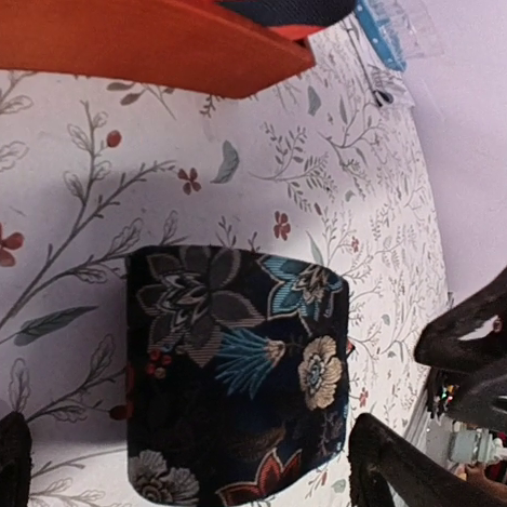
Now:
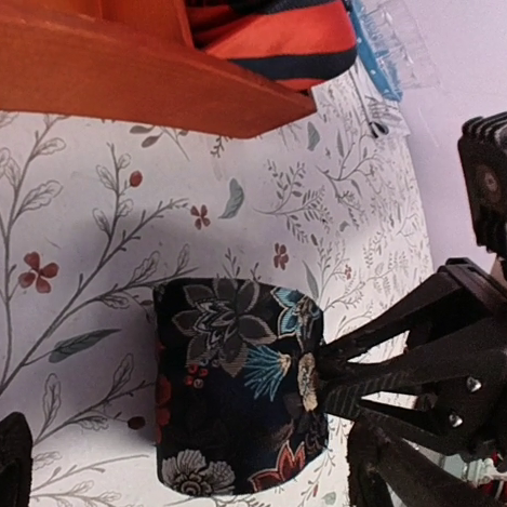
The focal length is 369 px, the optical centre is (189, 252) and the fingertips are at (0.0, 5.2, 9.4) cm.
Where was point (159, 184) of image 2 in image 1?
[141, 144]
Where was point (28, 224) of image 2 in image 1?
out of view
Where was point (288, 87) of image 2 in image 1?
[281, 35]
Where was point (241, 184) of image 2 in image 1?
[235, 146]
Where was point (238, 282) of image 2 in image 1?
[212, 250]
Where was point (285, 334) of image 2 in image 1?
[280, 315]
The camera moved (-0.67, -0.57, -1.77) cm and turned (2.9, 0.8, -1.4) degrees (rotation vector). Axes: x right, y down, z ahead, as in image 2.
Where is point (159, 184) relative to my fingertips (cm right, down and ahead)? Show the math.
Same point in image 1: (141, 144)
Lens distortion: too large to triangulate
Depth by eye ≈ 15.8 cm
Right of the camera = (x - centre x) · depth / focal length = (159 - 189) · 15.8 / 369 = -1.3 cm
Down from the camera = (y - centre y) · depth / focal length = (184 - 252) · 15.8 / 369 = -2.9 cm
From the fingertips = (right, down, depth) - fingertips = (-1.3, -2.9, 15.8) - (0.0, 5.2, 9.4) = (-1.3, -8.1, 6.4) cm
Between the fingers? no
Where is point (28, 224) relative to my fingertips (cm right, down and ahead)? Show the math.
Same point in image 1: out of view, so can't triangulate
Depth by eye ≈ 11.6 cm
Right of the camera ≈ -5.4 cm
Down from the camera ≈ -0.9 cm
From the fingertips = (right, down, depth) - fingertips = (-5.4, -0.9, 11.6) - (0.0, 5.2, 9.4) = (-5.4, -6.1, 2.2) cm
Between the fingers? no
